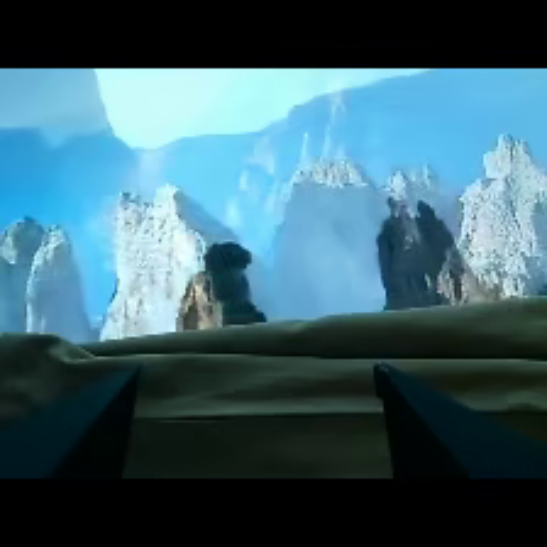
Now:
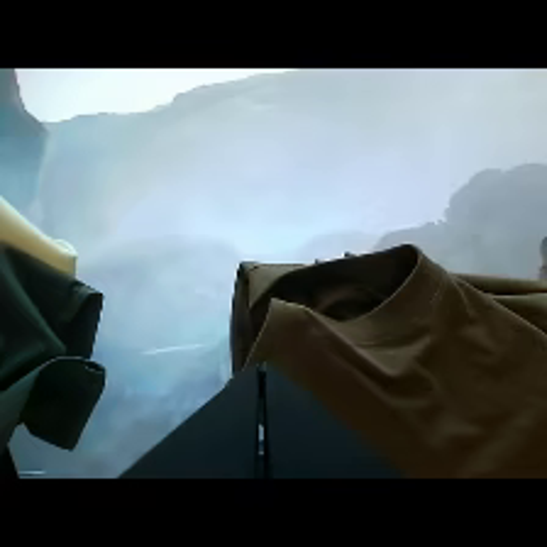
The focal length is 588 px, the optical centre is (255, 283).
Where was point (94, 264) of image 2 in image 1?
out of view
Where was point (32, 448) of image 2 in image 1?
out of view
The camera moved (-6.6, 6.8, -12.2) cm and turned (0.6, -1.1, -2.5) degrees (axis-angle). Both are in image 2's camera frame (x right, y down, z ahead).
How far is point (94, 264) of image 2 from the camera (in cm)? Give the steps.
Match in image 1: out of view, so can't triangulate
Depth by eye ≈ 49.5 cm
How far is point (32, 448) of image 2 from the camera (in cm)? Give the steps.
Match in image 1: out of view, so can't triangulate
Depth by eye ≈ 46.3 cm
